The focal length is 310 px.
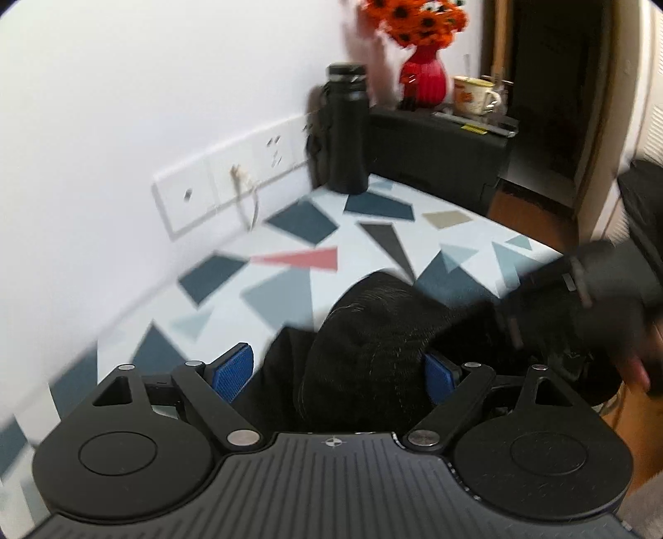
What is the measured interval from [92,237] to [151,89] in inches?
7.16

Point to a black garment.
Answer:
[373,348]

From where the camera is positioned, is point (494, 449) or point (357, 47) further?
point (357, 47)

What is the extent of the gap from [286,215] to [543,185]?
239.6 centimetres

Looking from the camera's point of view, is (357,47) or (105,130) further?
(357,47)

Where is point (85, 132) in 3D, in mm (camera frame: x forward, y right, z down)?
(219, -257, -150)

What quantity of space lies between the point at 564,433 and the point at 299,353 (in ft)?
0.892

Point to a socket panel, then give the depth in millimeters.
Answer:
[232, 186], 410 millimeters

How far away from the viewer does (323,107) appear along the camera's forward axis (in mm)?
439

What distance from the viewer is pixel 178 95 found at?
284mm

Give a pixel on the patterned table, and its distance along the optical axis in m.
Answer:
(290, 290), 0.371 m

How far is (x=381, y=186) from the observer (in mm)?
546

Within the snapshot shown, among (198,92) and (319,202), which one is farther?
(319,202)

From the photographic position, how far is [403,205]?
1.628 feet

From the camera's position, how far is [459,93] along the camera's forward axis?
50.1cm

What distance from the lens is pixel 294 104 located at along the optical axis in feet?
1.374

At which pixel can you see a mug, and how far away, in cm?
(475, 97), 48.7 cm

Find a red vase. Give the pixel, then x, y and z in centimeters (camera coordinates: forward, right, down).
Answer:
[423,78], at (49.2, 17.7, -38.0)

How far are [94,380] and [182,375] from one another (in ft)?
1.061

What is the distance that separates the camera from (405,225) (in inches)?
17.83

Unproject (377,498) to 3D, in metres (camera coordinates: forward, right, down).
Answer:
(0.043, 0.008, 0.039)

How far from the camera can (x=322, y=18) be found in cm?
36.0

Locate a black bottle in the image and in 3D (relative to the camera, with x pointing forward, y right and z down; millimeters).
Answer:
(346, 132), at (451, 24, -224)
